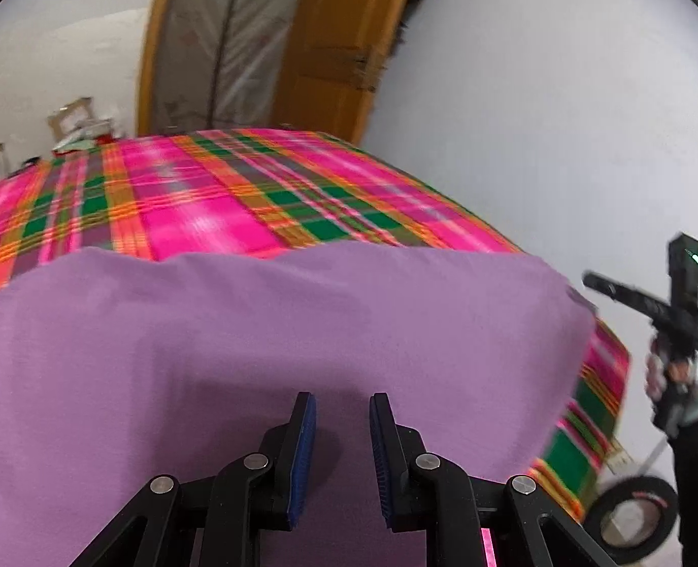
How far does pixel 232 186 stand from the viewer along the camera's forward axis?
326mm

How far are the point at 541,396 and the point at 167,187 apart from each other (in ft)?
1.329

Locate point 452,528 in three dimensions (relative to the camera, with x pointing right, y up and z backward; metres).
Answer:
(0.022, -0.049, -0.047)

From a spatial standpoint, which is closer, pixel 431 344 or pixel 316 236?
pixel 431 344

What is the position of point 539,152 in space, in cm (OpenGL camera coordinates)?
(58.4, 42.6, -78.2)

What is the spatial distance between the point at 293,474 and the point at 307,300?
0.115 m

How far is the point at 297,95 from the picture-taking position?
1.427m

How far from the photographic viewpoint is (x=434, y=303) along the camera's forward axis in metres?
0.212

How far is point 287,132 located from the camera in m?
0.628

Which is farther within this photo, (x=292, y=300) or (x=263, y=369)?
(x=292, y=300)

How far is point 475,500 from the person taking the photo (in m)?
0.055

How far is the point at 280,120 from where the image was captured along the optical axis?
1.649 meters

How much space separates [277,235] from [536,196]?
2.922ft

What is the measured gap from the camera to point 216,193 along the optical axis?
1.007 feet

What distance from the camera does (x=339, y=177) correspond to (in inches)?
16.89

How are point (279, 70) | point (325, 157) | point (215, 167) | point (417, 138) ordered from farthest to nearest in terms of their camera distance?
1. point (279, 70)
2. point (417, 138)
3. point (325, 157)
4. point (215, 167)

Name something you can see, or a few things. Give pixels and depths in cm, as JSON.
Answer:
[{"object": "plaid cover", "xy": [226, 190], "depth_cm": 31.6}]
